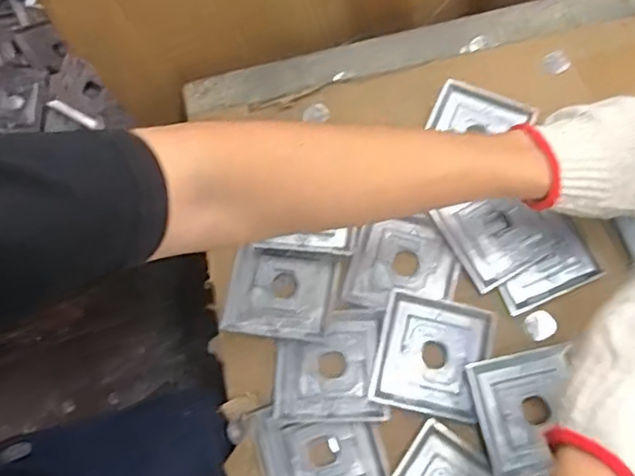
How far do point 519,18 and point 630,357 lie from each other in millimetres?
400

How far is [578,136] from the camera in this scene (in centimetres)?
42.3

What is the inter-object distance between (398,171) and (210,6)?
323mm

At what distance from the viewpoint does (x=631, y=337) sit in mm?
317

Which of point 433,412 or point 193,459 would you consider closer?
point 433,412

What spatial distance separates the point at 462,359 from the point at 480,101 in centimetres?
24.3

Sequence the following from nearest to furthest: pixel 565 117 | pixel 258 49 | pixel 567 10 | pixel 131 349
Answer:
pixel 565 117, pixel 567 10, pixel 258 49, pixel 131 349

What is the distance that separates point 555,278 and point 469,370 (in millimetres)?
107

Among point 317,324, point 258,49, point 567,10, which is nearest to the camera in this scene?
point 317,324

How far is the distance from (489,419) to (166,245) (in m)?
0.286

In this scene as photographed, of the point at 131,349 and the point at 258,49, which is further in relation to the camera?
the point at 131,349

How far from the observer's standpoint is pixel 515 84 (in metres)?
0.573

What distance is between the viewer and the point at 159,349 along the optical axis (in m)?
1.245

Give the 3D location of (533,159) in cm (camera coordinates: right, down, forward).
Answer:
(14.8, -5.3, 40.7)

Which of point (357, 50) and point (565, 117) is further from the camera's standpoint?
point (357, 50)

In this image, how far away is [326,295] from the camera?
52.5 cm

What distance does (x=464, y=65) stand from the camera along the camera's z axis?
22.94 inches

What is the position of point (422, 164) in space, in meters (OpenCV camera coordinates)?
(0.067, -0.046, 0.381)

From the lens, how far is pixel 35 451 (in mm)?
543

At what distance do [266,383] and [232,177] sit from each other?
22.6 cm

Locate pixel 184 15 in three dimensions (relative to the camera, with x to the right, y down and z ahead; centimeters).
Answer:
(-12.6, -21.4, 60.2)

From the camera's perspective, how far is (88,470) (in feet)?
1.756

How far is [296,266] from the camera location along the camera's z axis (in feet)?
1.761
